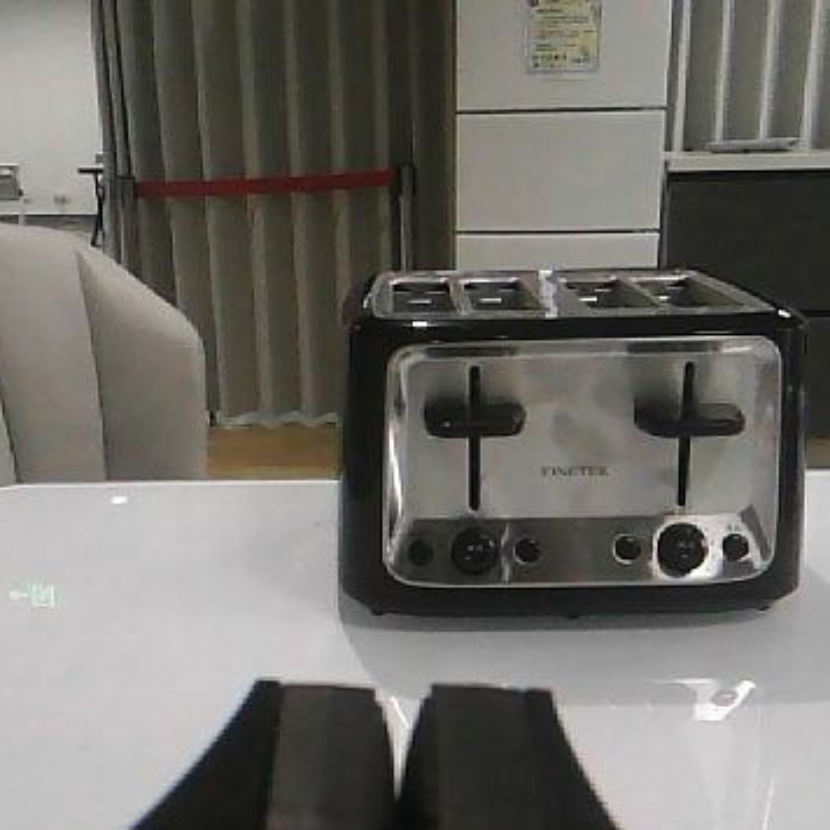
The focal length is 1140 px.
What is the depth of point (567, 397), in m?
0.616
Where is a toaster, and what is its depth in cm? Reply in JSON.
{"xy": [574, 441], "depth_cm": 62.4}
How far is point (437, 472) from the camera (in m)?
0.627
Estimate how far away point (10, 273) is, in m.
1.579
